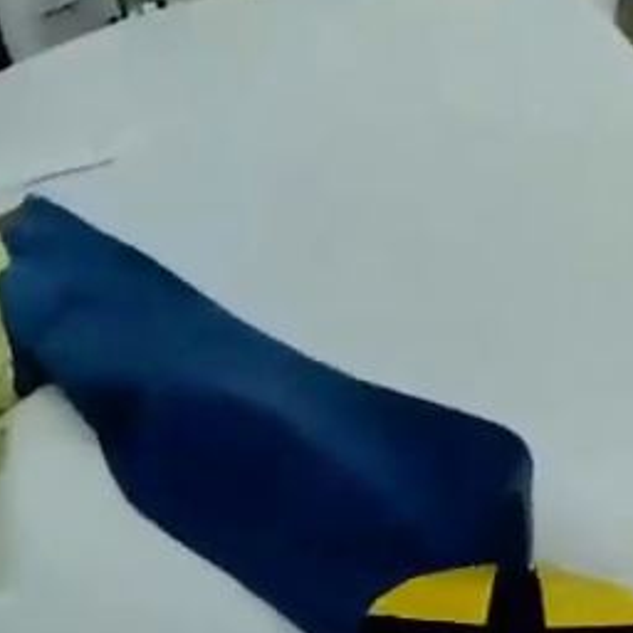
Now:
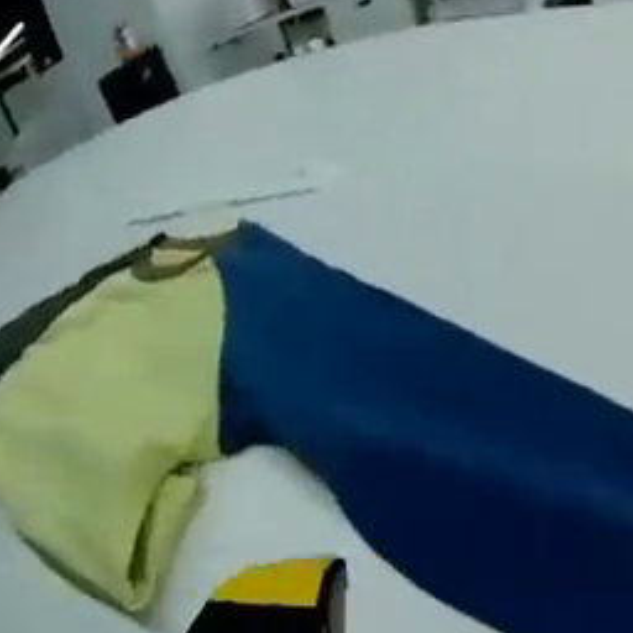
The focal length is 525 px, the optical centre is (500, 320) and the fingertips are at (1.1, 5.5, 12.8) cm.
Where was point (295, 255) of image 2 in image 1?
[78, 226]
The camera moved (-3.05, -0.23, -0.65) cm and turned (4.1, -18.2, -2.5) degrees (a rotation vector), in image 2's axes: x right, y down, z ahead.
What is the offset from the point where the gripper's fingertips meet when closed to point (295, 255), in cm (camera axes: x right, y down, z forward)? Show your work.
Match in image 1: (78, 226)
Lens distortion: too large to triangulate
Estimated depth: about 32.1 cm
Right of the camera: about -13.3 cm
Down from the camera: about -4.2 cm
Offset = (right, down, depth) - fingertips = (-13.3, -4.2, 32.1) - (1.1, 5.5, 12.8) = (-14.4, -9.7, 19.3) cm
Between the fingers? no
